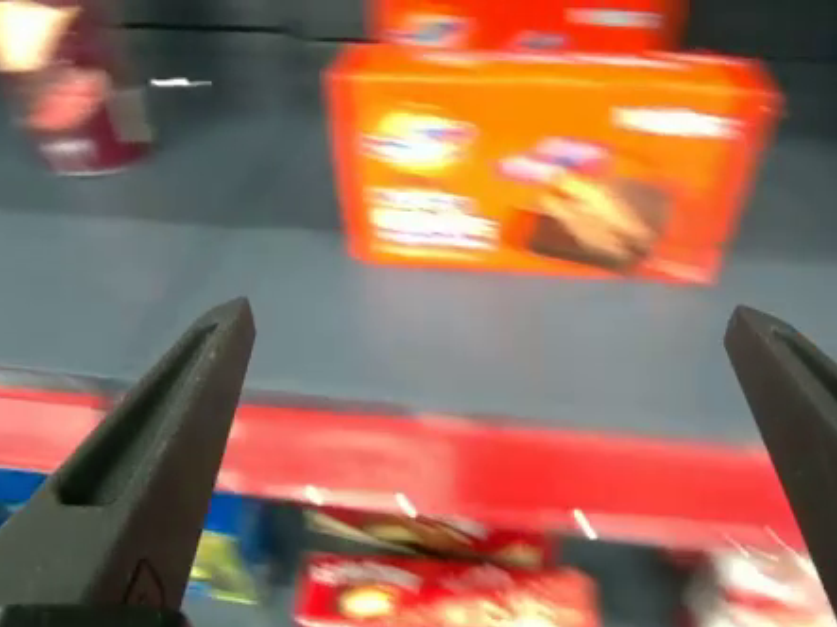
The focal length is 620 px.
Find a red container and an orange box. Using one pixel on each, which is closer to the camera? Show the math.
Red container: at (40, 38), depth ≈ 34.4 cm
Orange box: at (543, 163), depth ≈ 29.1 cm
Depths: 29.1 < 34.4
Closer: orange box
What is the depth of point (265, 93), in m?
0.476
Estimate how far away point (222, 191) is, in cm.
39.5
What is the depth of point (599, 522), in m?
0.266
